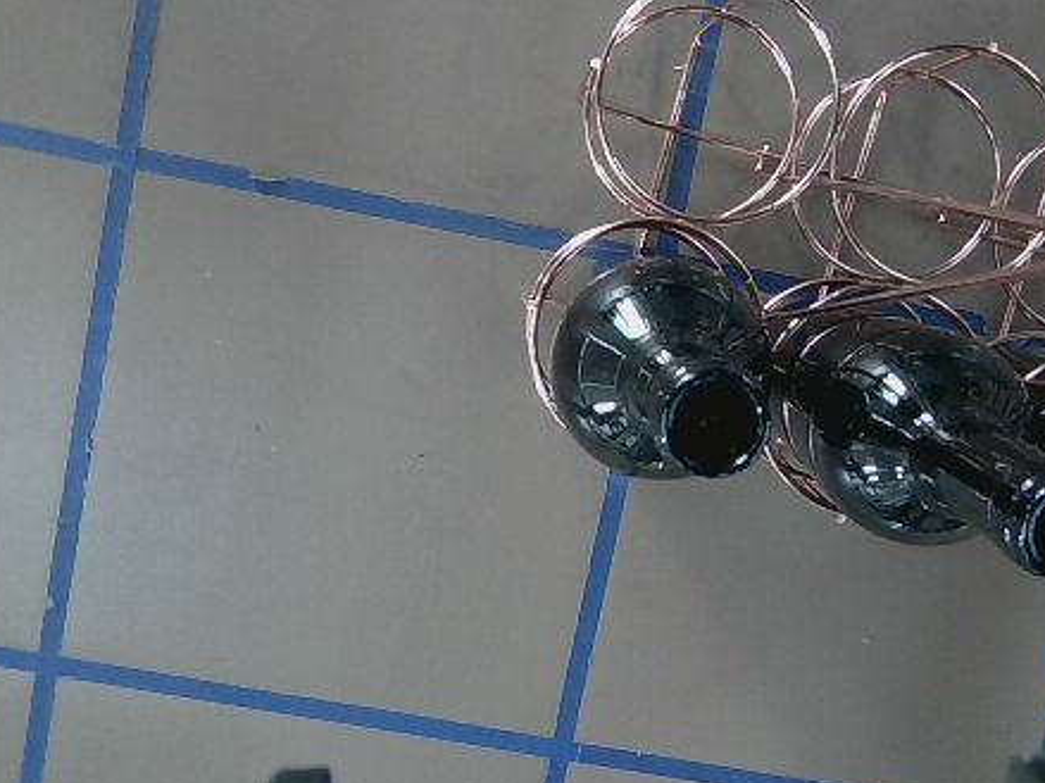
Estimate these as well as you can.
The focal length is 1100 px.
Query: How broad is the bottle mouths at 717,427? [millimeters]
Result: 24
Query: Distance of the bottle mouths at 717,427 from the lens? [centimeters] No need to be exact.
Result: 25
